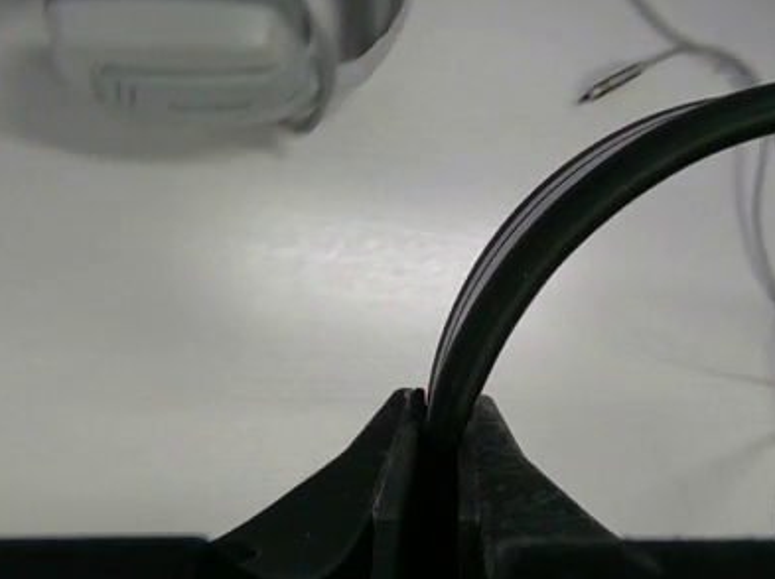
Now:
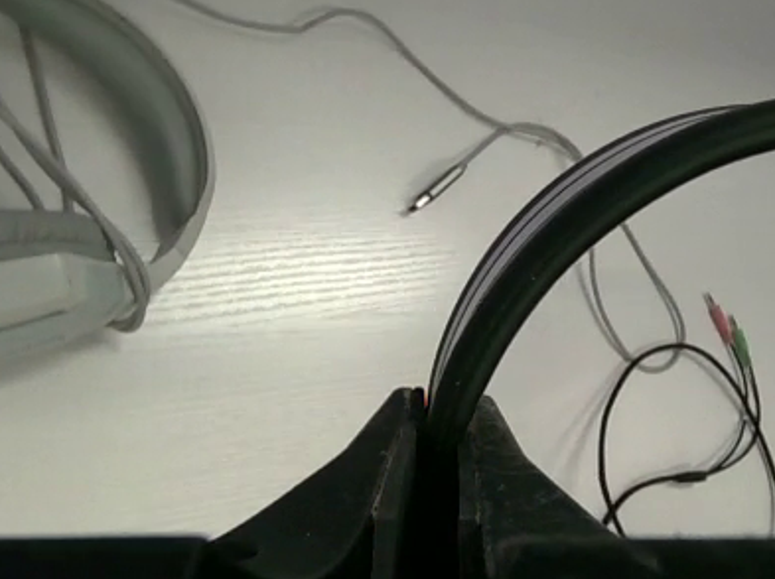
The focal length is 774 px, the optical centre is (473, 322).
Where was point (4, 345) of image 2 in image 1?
[198, 95]
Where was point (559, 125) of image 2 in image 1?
[745, 54]
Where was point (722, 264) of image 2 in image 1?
out of view
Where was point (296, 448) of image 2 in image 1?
[436, 296]
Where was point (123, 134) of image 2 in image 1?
out of view
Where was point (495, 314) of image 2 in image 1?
moved
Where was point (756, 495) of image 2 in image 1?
out of view
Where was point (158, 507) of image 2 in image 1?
[298, 315]
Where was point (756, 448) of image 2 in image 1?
out of view
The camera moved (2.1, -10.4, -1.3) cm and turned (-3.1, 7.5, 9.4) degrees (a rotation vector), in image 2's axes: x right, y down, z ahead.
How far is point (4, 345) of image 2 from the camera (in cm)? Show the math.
Match in image 1: (198, 95)
Lens distortion: small
Corrected for the turn = (198, 95) rotated by (3.1, -7.5, -9.4) degrees = (32, 94)
Shift in y = 94 - 345 = -251 px
Pixels from centre = 94 - 322 = -228 px
Depth = (focal length × move down - pixels from centre × move ahead) / shift = (774 × (-10.4) - (-228) × (-1.3)) / (-251) = (-8049.6 - 296.4) / (-251) = -8346 / (-251) = 33.3 cm
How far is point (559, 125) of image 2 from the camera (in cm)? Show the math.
Match in image 1: (745, 54)
Lens distortion: small
Corrected for the turn = (745, 54) rotated by (3.1, -7.5, -9.4) degrees = (591, -17)
Shift in y = -17 - 125 = -142 px
Pixels from centre = -17 - 322 = -339 px
Depth = (focal length × move down - pixels from centre × move ahead) / shift = (774 × (-10.4) - (-339) × (-1.3)) / (-142) = (-8049.6 - 440.7) / (-142) = -8490.3 / (-142) = 59.8 cm
